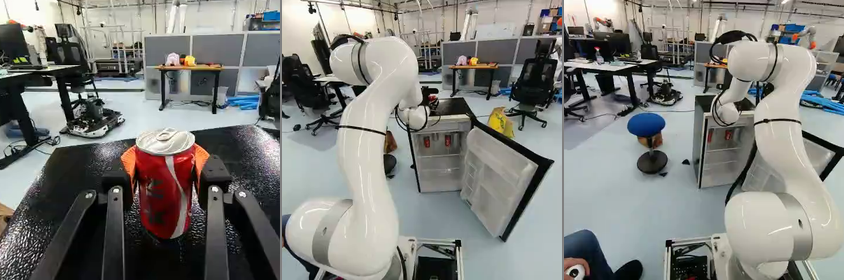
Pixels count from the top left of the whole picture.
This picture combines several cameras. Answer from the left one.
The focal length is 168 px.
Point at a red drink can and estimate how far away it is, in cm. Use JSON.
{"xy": [164, 192], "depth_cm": 14.8}
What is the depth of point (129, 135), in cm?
207.3
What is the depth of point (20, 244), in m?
0.17
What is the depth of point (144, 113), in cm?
276.6
